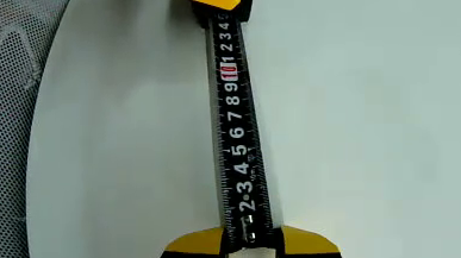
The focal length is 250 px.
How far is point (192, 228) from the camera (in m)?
0.127
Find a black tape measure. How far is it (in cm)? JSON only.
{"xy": [248, 227], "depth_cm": 10.5}
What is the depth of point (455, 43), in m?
0.164
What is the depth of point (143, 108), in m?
0.159
